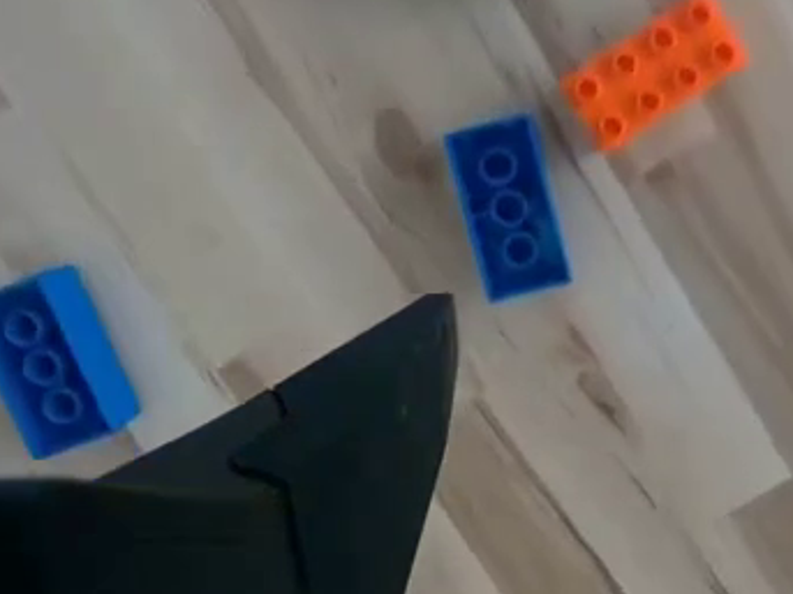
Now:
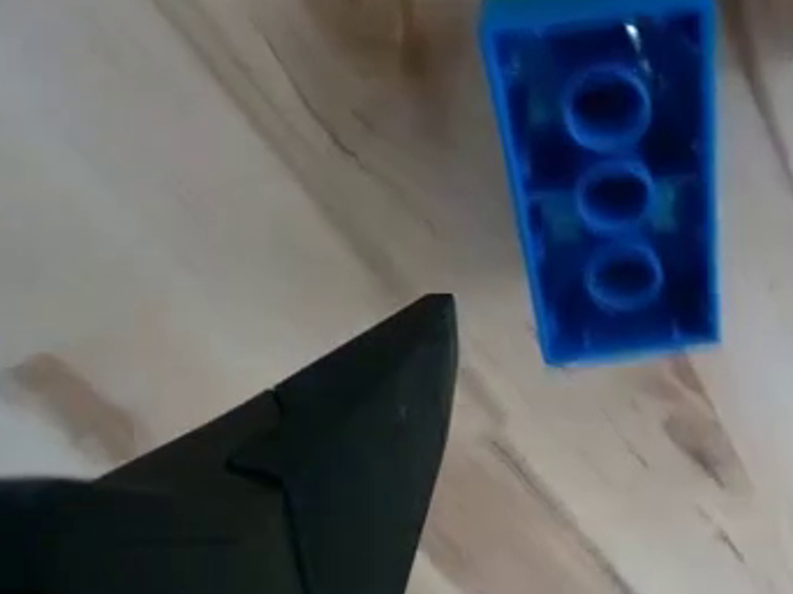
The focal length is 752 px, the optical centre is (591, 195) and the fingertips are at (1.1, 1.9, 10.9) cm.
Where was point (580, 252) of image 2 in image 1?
[498, 239]
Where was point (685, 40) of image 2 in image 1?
[527, 134]
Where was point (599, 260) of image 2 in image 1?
[507, 243]
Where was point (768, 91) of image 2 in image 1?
[584, 170]
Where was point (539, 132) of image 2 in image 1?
[473, 178]
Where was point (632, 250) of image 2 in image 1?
[522, 237]
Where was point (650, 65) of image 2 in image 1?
[513, 146]
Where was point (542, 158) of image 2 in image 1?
[474, 194]
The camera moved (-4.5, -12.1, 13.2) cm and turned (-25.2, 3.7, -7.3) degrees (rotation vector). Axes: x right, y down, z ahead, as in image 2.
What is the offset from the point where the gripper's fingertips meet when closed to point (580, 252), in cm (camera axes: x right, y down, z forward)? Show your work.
Match in image 1: (498, 239)
Lens distortion: small
With the camera's turn undone = (498, 239) rotated by (25.2, -3.7, 7.3) degrees = (455, -124)
Parallax in y = -124 - 252 = -376 px
Pixels from centre = -124 - 195 = -319 px
Depth = (focal length × move down - pixels from centre × move ahead) / parallax = (752 × (-12.1) - (-319) × 13.2) / (-376) = (-9099.2 - (-4210.8)) / (-376) = -4888.4 / (-376) = 13.0 cm
Right of the camera = (x - centre x) × depth / focal length = (580 - 591) × 13.0 / 752 = -0.2 cm
Down from the camera = (y - centre y) × depth / focal length = (252 - 195) × 13.0 / 752 = 1.0 cm
From the fingertips = (right, down, depth) - fingertips = (-0.2, 1.0, 13.0) - (1.1, 1.9, 10.9) = (-1.3, -0.9, 2.1) cm
Is that point where the fingertips would close? no
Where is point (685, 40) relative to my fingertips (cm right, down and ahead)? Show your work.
Match in image 1: (527, 134)
Lens distortion: small
With the camera's turn undone = (527, 134) rotated by (25.2, -3.7, 7.3) degrees = (497, -251)
Parallax in y = -251 - 40 = -291 px
Pixels from centre = -251 - 195 = -446 px
Depth = (focal length × move down - pixels from centre × move ahead) / parallax = (752 × (-12.1) - (-446) × 13.2) / (-291) = (-9099.2 - (-5887.2)) / (-291) = -3212 / (-291) = 11.0 cm
Right of the camera = (x - centre x) × depth / focal length = (685 - 591) × 11.0 / 752 = 1.4 cm
Down from the camera = (y - centre y) × depth / focal length = (40 - 195) × 11.0 / 752 = -2.3 cm
From the fingertips = (right, down, depth) - fingertips = (1.4, -2.3, 11.0) - (1.1, 1.9, 10.9) = (0.3, -4.2, 0.1) cm
Is that point where the fingertips would close? no
